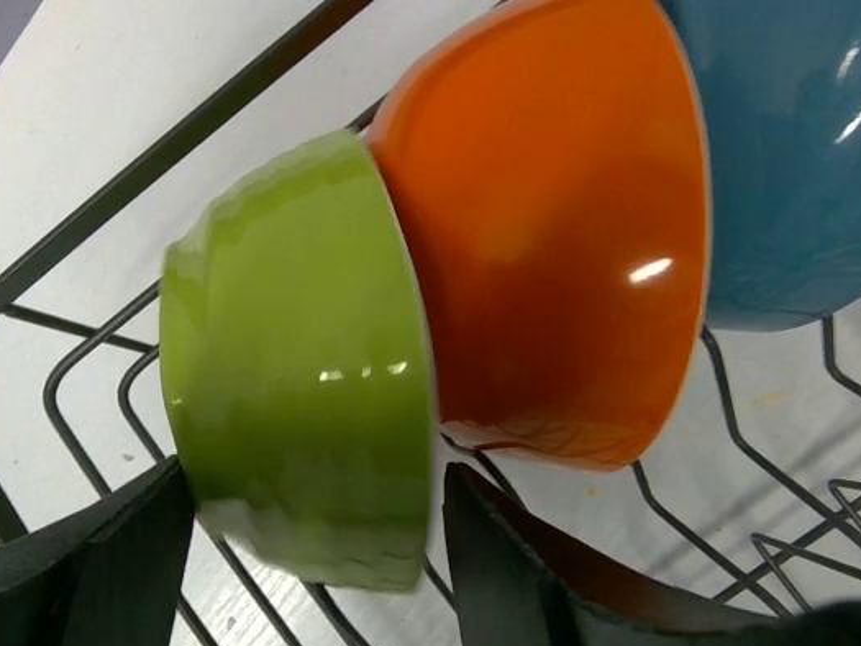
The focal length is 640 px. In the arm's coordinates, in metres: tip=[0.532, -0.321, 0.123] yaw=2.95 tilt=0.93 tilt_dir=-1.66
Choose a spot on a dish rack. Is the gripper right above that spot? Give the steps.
Dish rack: at (761, 573)
Going straight down, the gripper lands at: (319, 474)
Gap right in the image ≈ 0.141 m
Gap up in the image ≈ -0.039 m
Image right, in the arm's axes = (cos(yaw), sin(yaw)) = (cos(2.95), sin(2.95)) = (-0.982, 0.190)
Image up, in the arm's axes = (-sin(yaw), cos(yaw)) = (-0.190, -0.982)
Move = gap right * image right + gap up * image up = 0.141 * (-0.982, 0.190) + (-0.039) * (-0.190, -0.982) = (-0.131, 0.065) m
Goal = tip + move = (0.532, -0.321) + (-0.131, 0.065) = (0.401, -0.256) m
Length of the move = sqrt((-0.131)^2 + 0.065^2) = 0.146 m
Lined up (within 0.02 m)? 0.146 >= 0.02, so no
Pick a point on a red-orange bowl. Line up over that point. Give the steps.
Red-orange bowl: at (538, 146)
Going straight down, the gripper lands at: (319, 474)
Gap right in the image ≈ 0.045 m
Gap up in the image ≈ 0.063 m
Image right, in the arm's axes = (cos(yaw), sin(yaw)) = (cos(2.95), sin(2.95)) = (-0.982, 0.190)
Image up, in the arm's axes = (-sin(yaw), cos(yaw)) = (-0.190, -0.982)
Move = gap right * image right + gap up * image up = 0.045 * (-0.982, 0.190) + 0.063 * (-0.190, -0.982) = (-0.056, -0.053) m
Goal = tip + move = (0.532, -0.321) + (-0.056, -0.053) = (0.476, -0.374) m
Length of the move = sqrt((-0.056)^2 + (-0.053)^2) = 0.077 m
Lined up already (within 0.02 m)? 0.077 >= 0.02, so no
